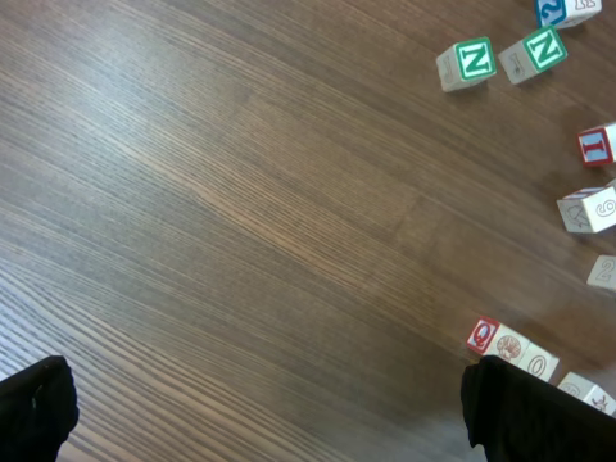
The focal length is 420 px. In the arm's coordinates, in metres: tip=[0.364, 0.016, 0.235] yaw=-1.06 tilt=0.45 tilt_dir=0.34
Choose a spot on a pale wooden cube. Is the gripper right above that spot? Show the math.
Pale wooden cube: at (592, 213)
Spot straight below the gripper: (248, 268)
Gap right in the picture ~ 0.276 m
Gap up in the picture ~ 0.047 m
Picture right, in the arm's axes = (cos(yaw), sin(yaw)) = (cos(-1.06), sin(-1.06)) = (0.489, -0.872)
Picture up, in the arm's axes = (-sin(yaw), cos(yaw)) = (0.872, 0.489)
Move = gap right * picture right + gap up * picture up = 0.276 * (0.489, -0.872) + 0.047 * (0.872, 0.489) = (0.176, -0.218) m
Goal = tip + move = (0.364, 0.016) + (0.176, -0.218) = (0.540, -0.202) m
Length of the move = sqrt(0.176**2 + (-0.218)**2) = 0.280 m
Lined up (within 0.02 m)? 0.280 >= 0.02, so no
